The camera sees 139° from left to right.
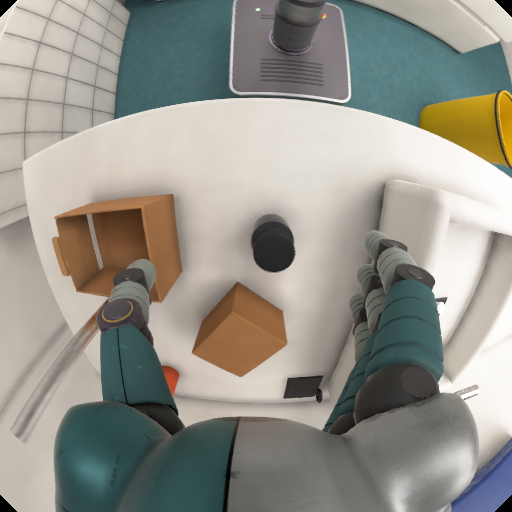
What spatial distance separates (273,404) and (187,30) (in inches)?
74.91

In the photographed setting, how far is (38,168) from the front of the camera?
27.2 cm

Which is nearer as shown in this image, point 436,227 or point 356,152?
point 436,227

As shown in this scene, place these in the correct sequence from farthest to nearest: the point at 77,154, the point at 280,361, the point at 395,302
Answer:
the point at 280,361, the point at 77,154, the point at 395,302

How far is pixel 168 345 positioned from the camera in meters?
0.454

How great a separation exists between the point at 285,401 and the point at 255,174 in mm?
646

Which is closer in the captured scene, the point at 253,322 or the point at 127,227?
the point at 253,322

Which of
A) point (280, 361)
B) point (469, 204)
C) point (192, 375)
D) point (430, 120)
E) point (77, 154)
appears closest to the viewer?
point (469, 204)

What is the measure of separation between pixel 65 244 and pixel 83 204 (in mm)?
108

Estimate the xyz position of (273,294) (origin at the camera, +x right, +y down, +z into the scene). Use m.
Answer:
(0.032, 0.071, 0.384)

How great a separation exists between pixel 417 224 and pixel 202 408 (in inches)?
28.19

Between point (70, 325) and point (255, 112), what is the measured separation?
29.96 inches

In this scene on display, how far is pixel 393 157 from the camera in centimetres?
27.5

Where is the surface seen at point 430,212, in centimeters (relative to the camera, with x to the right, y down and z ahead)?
(20.8, -5.2, 18.7)

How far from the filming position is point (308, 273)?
36.5cm

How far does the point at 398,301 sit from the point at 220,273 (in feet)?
1.031

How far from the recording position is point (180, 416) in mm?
491

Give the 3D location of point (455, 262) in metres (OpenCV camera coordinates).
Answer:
(0.455, 0.015, 0.328)

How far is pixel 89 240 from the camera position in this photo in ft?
1.017

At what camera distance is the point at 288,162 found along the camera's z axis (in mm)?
290

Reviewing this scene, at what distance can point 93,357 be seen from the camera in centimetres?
52.1

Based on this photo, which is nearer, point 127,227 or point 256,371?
point 127,227

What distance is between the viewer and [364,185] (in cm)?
29.8
